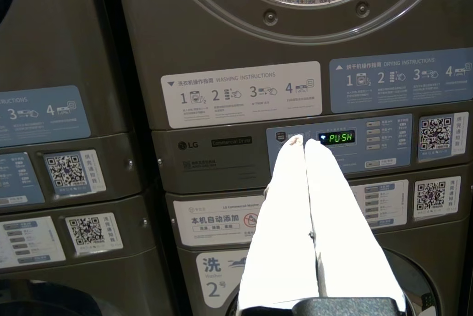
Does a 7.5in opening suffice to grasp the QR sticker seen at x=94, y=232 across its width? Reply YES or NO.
YES
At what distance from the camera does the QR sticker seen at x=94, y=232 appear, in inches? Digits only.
24.3
